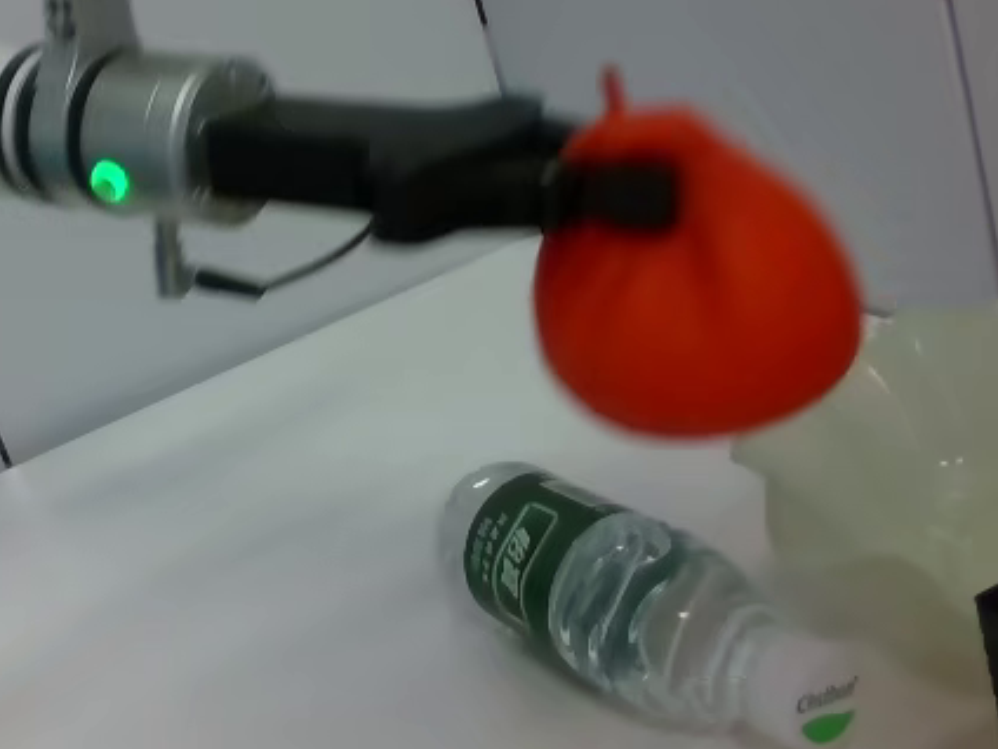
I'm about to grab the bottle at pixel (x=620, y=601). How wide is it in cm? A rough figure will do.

6

